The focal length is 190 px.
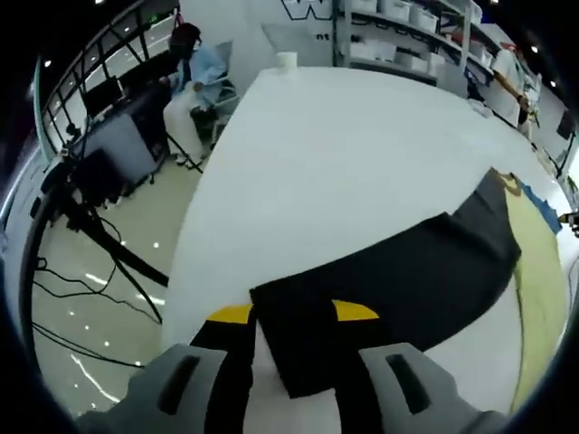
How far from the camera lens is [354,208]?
180 millimetres

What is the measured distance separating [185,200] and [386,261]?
1.489m

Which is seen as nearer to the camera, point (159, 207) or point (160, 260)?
point (160, 260)

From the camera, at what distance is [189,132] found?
1.379 meters

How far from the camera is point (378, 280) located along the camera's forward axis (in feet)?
0.436

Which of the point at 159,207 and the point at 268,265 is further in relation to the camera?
the point at 159,207

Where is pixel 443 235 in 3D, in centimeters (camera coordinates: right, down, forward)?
(15.1, 1.9, 14.9)

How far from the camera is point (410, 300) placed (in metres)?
0.114

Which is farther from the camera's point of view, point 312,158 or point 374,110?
point 374,110

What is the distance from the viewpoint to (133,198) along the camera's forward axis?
139.2 centimetres

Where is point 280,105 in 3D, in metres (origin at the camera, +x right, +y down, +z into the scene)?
(-0.027, -0.225, 0.342)

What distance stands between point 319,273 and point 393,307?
6.3 cm

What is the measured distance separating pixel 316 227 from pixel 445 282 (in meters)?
0.132

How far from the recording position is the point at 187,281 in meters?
0.144

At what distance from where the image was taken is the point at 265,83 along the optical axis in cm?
46.7

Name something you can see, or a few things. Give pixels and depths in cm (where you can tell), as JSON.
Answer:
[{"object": "white cup", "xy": [287, 61], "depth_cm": 49.9}, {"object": "seated person", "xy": [194, 77]}, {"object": "dark blue garment", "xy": [407, 271], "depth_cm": 13.5}, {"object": "white table", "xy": [344, 154], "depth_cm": 23.2}, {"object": "pale yellow template sheet", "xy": [543, 271]}, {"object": "black stand", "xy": [99, 226]}]

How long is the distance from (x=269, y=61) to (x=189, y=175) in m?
1.624

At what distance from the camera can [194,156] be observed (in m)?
1.535
